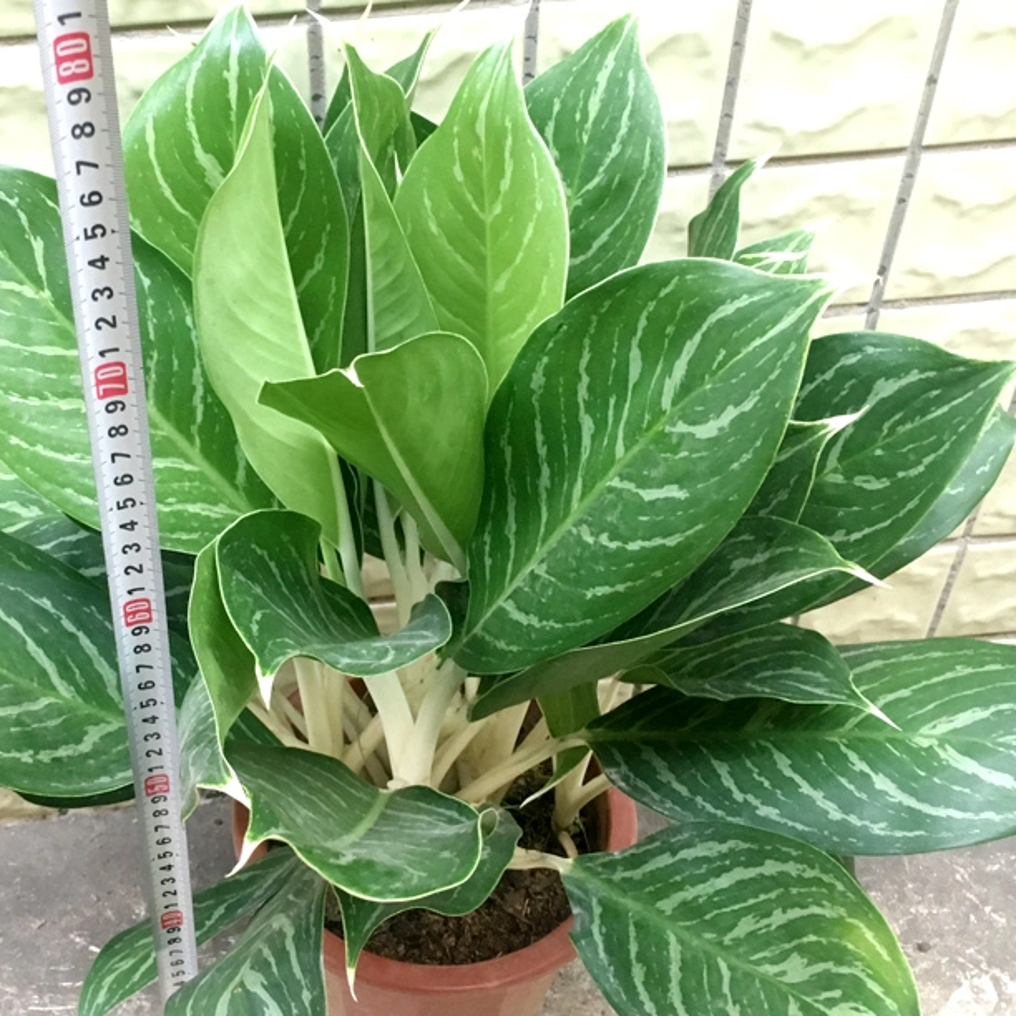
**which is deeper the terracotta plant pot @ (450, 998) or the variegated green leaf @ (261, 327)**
The terracotta plant pot is the farther one.

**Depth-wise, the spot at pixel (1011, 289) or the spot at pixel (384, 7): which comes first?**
The spot at pixel (384, 7) is closest.

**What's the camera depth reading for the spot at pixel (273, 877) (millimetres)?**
Estimated at 936mm.

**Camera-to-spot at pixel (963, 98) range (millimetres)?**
1019mm from the camera.

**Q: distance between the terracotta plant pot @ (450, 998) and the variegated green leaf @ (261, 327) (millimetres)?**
I'd say 401mm.

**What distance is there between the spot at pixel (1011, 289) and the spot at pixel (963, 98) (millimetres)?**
It comes to 148mm.

